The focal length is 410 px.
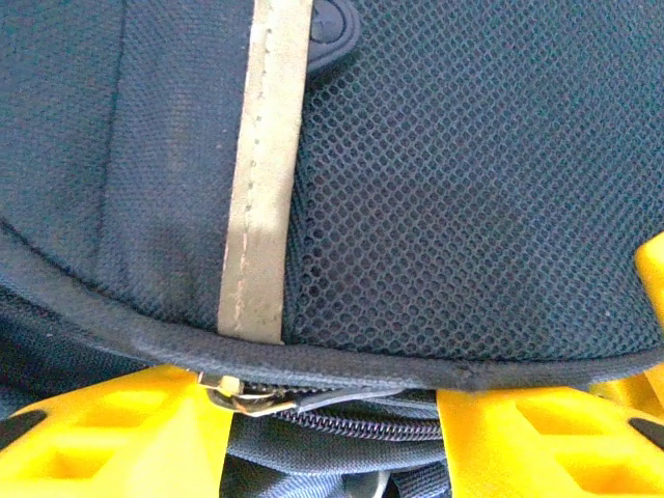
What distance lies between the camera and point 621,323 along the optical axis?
0.268ft

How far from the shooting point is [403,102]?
0.082m

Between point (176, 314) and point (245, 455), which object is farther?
point (245, 455)

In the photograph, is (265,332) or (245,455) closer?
(265,332)

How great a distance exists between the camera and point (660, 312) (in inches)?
3.27

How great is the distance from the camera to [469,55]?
0.293 feet

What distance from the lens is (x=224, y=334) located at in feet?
0.222

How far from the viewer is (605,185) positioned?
0.091m

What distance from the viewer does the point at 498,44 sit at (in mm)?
92

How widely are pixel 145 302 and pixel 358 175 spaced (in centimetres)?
4.4

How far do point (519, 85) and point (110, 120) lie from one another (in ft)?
0.283

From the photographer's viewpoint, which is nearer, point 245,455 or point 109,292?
point 109,292

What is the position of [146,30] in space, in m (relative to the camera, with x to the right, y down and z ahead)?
(-0.035, -0.041, 0.076)

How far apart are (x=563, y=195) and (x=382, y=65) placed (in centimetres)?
4.8

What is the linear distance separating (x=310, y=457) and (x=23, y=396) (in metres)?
0.063

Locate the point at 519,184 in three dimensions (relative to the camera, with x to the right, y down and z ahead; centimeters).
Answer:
(4.0, -1.3, 8.5)

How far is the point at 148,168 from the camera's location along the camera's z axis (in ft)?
0.236

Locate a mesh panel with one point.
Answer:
(467, 208)

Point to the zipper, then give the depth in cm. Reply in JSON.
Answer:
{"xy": [322, 418], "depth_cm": 8.3}
